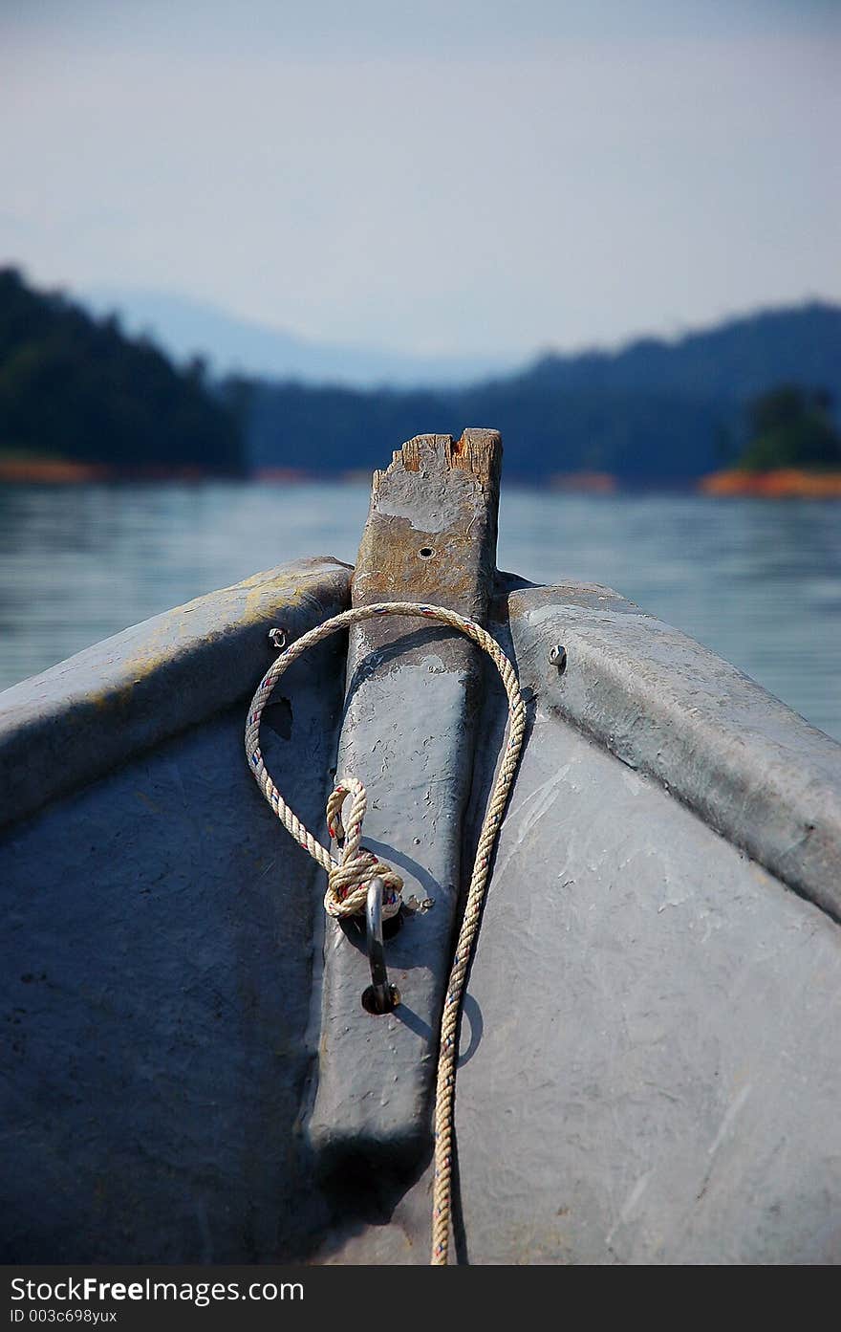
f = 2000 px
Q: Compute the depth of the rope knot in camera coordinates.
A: 1.24 m
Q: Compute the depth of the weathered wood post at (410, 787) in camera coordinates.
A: 1.31 m
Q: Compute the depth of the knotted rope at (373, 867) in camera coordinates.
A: 1.24 m
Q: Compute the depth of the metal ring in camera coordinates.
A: 1.21 m
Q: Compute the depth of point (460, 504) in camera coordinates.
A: 1.43 m
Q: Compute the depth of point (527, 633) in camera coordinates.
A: 1.39 m
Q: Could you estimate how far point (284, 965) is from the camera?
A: 1.28 m
